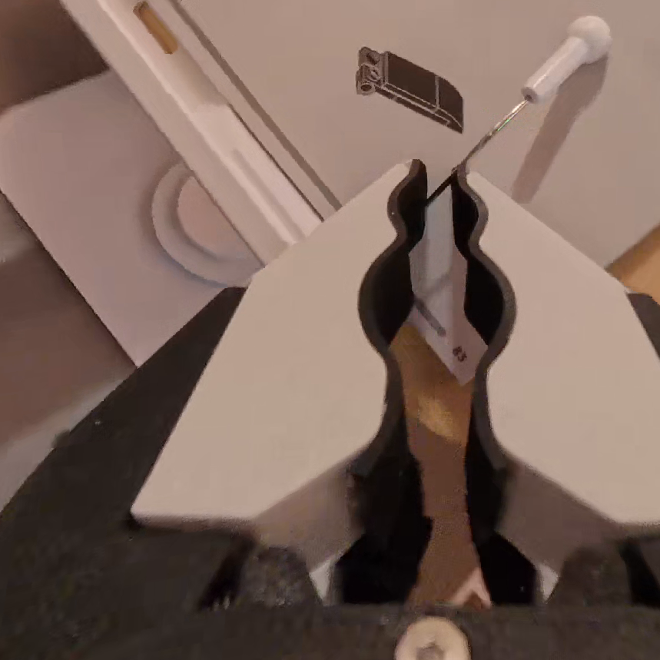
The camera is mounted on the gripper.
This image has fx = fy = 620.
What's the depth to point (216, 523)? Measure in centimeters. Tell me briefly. Roughly 7.0 centimetres.
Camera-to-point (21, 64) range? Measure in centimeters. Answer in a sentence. It's 36.1 centimetres away.
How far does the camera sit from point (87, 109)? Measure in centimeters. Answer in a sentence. It's about 35.5 centimetres away.
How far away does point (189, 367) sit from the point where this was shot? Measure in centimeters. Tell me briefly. Close to 8.7 centimetres.
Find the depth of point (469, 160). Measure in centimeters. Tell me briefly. 14.6 centimetres from the camera.
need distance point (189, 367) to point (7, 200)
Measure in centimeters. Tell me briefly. Around 29.7 centimetres.
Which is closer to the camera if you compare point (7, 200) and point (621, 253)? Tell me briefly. Should be point (621, 253).
